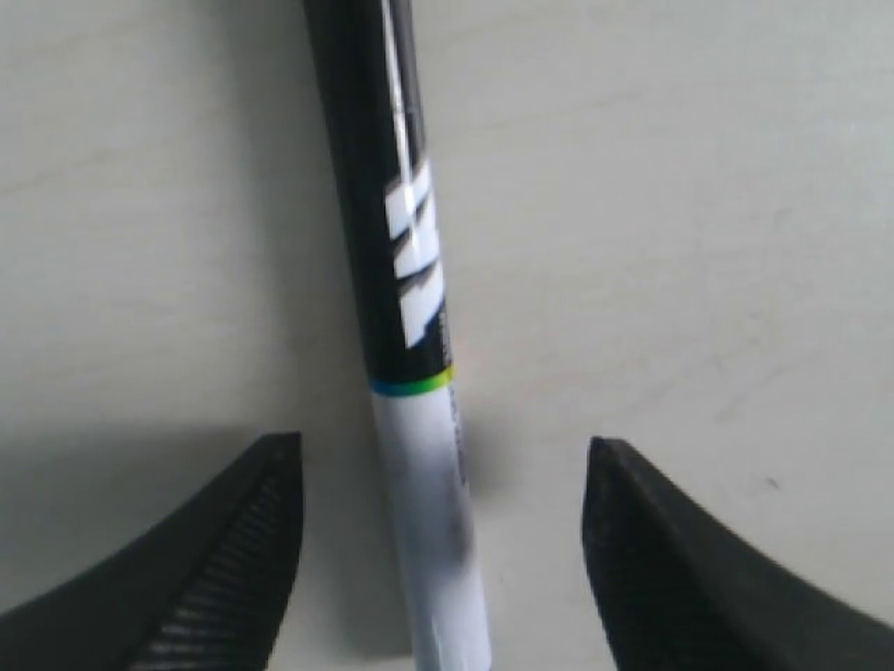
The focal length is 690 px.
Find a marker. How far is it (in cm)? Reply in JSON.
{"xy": [361, 38], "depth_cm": 9.7}
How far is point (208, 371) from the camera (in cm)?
12.0
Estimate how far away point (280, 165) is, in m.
0.109
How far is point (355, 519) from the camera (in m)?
0.132
